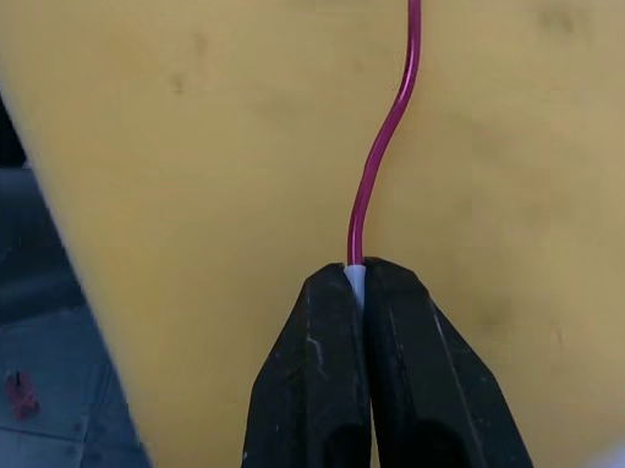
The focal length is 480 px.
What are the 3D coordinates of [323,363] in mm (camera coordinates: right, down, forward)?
(2, 18, 68)

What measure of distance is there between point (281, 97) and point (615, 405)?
0.363 feet

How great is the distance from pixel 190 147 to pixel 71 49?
0.135 feet

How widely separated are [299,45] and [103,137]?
0.181 ft

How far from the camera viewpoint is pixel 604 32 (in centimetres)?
12.7

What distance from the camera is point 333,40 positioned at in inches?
4.88

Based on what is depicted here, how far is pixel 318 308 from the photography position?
7.9 cm

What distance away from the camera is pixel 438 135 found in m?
0.121

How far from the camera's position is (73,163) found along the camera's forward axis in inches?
4.63

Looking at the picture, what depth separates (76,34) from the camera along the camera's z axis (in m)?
0.122

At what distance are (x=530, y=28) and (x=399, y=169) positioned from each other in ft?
0.179

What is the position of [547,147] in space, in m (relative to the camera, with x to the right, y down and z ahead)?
(0.060, -0.022, 0.121)

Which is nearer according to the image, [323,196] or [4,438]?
[323,196]

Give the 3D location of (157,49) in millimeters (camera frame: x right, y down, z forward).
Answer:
(-40, -48, 123)

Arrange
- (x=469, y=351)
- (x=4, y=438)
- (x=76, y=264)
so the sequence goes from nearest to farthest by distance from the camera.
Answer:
(x=469, y=351), (x=76, y=264), (x=4, y=438)

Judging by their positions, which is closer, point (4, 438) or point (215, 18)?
point (215, 18)

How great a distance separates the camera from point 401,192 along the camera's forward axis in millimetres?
118

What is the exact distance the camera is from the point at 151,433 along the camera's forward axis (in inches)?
4.26

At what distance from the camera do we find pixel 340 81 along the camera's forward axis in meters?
0.122

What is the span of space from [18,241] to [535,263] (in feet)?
0.891

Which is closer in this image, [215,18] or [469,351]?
[469,351]

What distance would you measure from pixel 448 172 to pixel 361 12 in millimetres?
49

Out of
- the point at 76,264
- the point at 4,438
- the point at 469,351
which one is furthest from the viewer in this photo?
the point at 4,438
